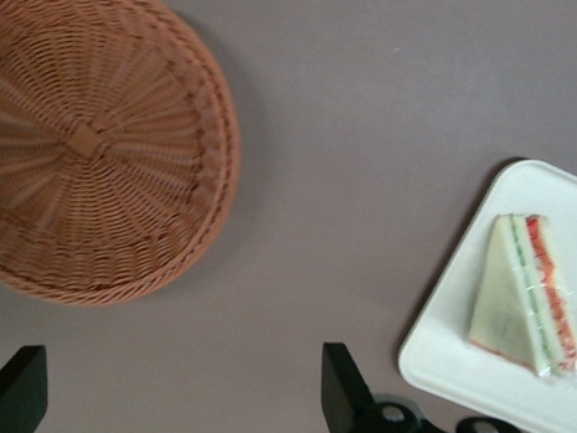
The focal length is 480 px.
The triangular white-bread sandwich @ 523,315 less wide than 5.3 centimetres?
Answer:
nope
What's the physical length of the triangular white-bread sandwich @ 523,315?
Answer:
about 13.8 centimetres
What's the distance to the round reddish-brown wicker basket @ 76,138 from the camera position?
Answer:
about 45.3 centimetres
